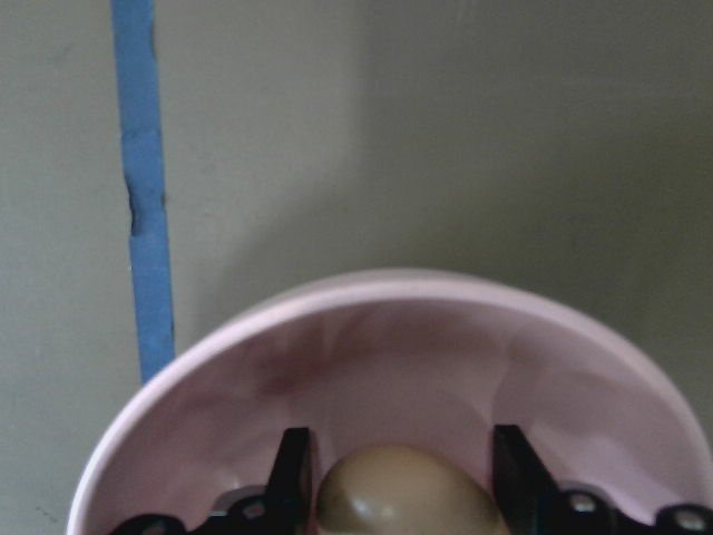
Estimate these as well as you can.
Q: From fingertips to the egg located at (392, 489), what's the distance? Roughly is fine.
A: 3 centimetres
